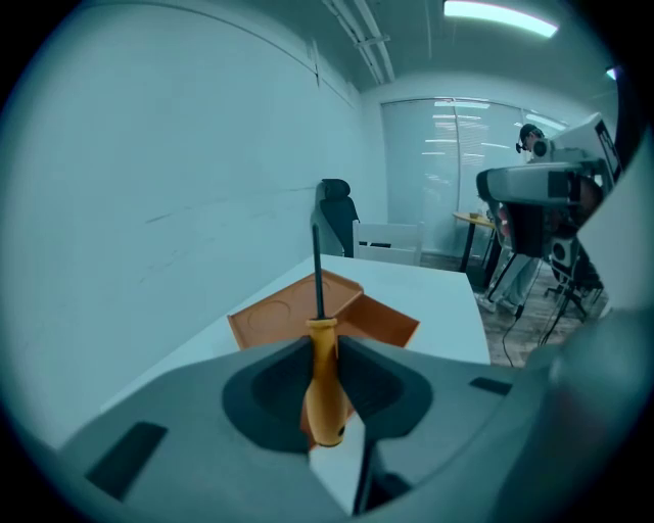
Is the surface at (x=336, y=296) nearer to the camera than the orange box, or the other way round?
Should be the orange box.
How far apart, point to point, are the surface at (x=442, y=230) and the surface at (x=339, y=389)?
It's about 2.721 m.
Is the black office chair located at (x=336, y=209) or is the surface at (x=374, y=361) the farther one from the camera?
The black office chair located at (x=336, y=209) is the farther one.
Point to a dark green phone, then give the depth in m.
I can't answer that: there isn't a dark green phone in the photo.
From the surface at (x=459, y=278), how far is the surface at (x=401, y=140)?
I get 2.390 m.
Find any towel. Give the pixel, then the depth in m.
I can't see the towel here.
